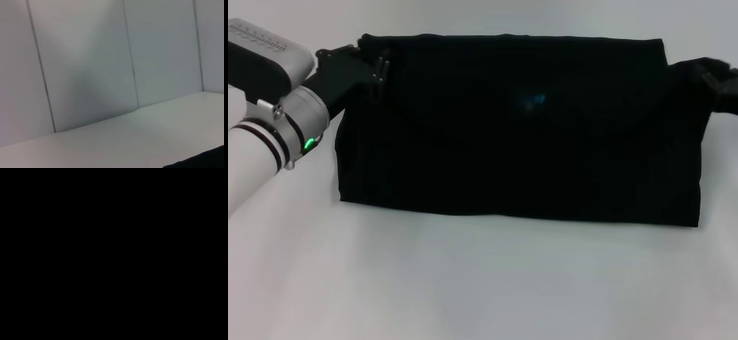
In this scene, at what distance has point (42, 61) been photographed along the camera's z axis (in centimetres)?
80.7

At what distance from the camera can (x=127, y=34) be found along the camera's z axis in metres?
0.93

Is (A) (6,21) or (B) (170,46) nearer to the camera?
(A) (6,21)

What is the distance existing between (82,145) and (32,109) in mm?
260

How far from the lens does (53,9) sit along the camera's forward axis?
0.81m

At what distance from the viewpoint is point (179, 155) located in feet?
1.74

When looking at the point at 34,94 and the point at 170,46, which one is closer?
the point at 34,94

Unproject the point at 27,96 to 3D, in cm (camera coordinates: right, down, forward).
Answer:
(-30.7, 4.2, 79.8)

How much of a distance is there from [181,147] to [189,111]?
308mm

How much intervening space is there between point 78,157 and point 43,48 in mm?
428

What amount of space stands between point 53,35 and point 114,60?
27.1 cm

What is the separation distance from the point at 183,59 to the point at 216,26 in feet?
0.66

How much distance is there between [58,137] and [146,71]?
0.48 m

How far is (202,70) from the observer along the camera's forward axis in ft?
3.62

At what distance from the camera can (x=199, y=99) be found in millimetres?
996

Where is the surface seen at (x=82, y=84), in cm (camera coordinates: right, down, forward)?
(-11.3, -0.4, 87.3)

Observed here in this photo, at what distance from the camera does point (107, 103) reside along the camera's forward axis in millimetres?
923

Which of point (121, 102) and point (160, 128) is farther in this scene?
point (121, 102)

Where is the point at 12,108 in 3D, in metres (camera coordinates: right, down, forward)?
(-0.353, 0.086, 0.784)

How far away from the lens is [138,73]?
3.188 ft

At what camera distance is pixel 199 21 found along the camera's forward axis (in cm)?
105.8
